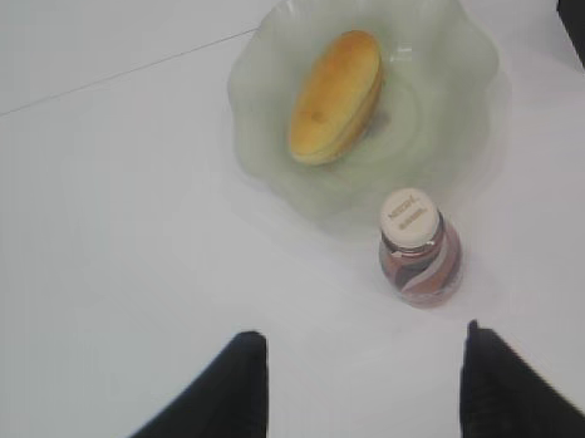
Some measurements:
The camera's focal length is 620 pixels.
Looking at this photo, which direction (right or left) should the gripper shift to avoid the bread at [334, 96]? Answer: right
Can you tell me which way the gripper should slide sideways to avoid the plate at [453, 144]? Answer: left
